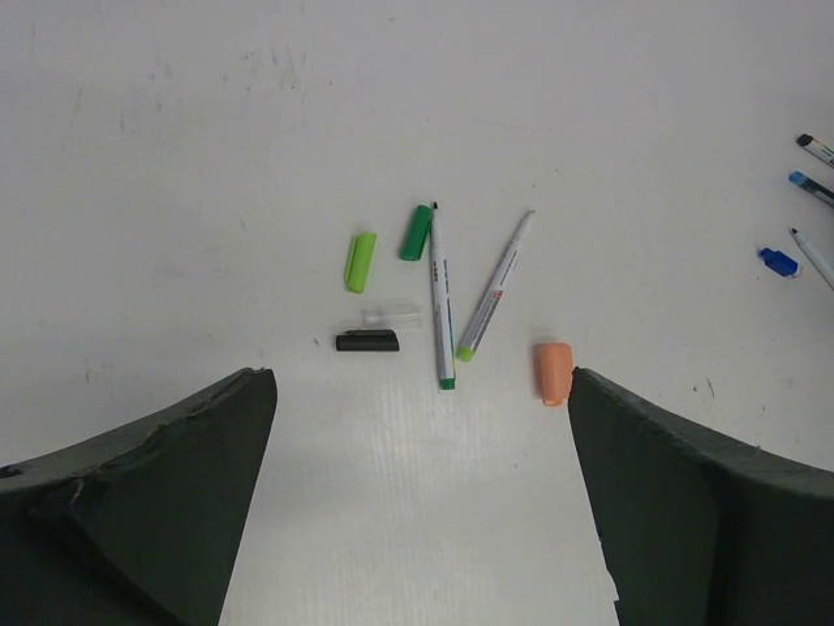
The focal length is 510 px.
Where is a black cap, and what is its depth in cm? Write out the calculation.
Location: (355, 339)
Edge pixels: (336, 340), (396, 340)
Apparent size = 396 - 336 = 60 px
Physical size ≈ 3.9 cm
Depth = focal length · physical size / apparent size = 510 · 3.9 / 60 = 33.1 cm
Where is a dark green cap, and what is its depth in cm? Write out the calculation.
Location: (421, 221)
Edge pixels: (408, 260), (426, 207)
Apparent size = √((426 - 408)² + (260 - 207)²) = 56 px
Physical size ≈ 4.1 cm
Depth = focal length · physical size / apparent size = 510 · 4.1 / 56 = 37.3 cm
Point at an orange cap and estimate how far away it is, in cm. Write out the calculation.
Location: (554, 355)
Edge pixels: (555, 343), (555, 406)
Apparent size = 406 - 343 = 63 px
Physical size ≈ 4.5 cm
Depth = focal length · physical size / apparent size = 510 · 4.5 / 63 = 36.4 cm
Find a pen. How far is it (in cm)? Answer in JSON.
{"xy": [476, 329], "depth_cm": 36.0}
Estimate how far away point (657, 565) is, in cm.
9.3
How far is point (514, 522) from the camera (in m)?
0.350
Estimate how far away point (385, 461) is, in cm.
33.3
